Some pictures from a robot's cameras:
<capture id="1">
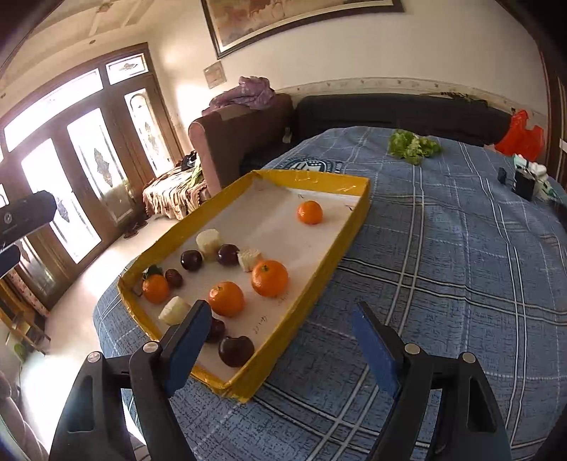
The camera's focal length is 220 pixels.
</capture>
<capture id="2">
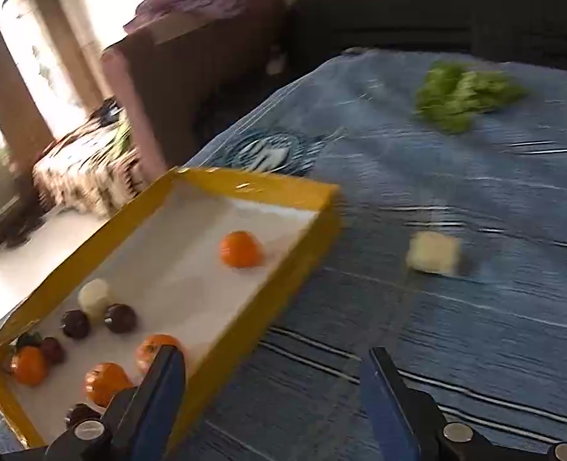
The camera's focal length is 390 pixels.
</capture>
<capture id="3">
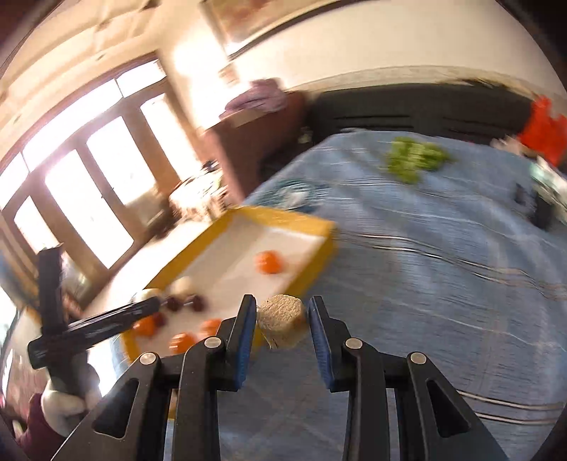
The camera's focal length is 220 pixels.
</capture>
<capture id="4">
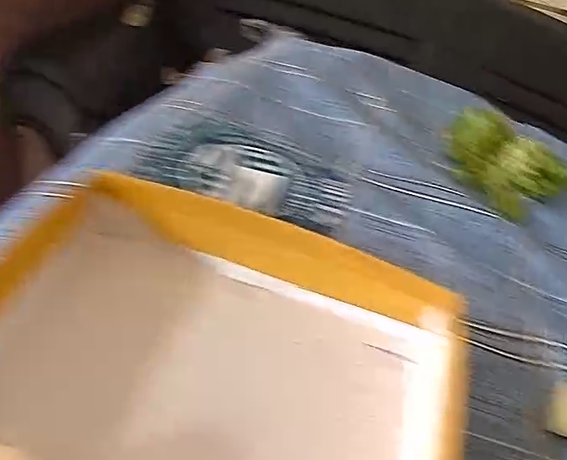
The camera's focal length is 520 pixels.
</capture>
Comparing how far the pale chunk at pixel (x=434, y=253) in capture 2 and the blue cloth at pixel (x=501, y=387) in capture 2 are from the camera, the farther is the pale chunk.
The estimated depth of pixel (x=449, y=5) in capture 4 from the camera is 131.9cm.
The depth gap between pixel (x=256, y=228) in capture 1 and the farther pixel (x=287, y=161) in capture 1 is 17.5cm.
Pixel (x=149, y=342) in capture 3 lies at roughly 26.6cm from the camera.
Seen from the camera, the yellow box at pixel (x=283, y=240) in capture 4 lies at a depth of 28.4cm.
